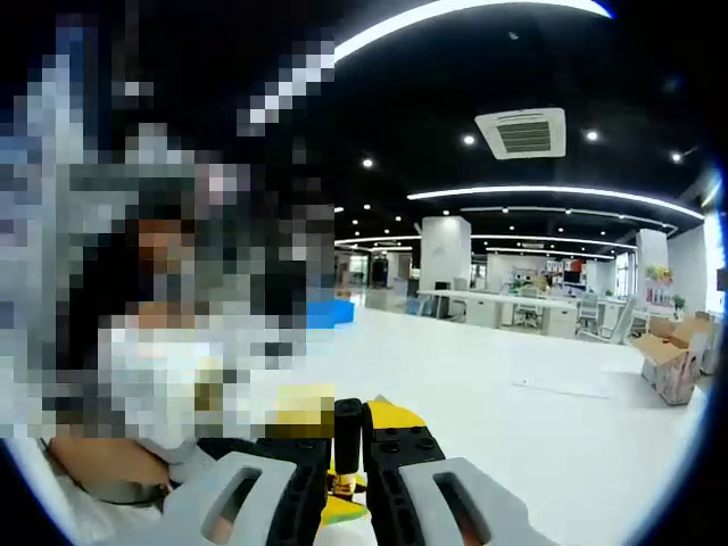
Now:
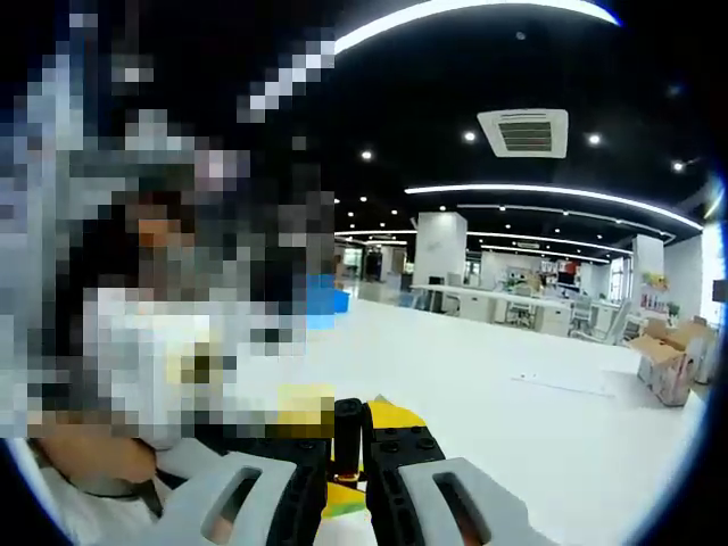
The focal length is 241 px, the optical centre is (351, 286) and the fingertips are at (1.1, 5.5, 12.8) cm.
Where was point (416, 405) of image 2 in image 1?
[416, 405]
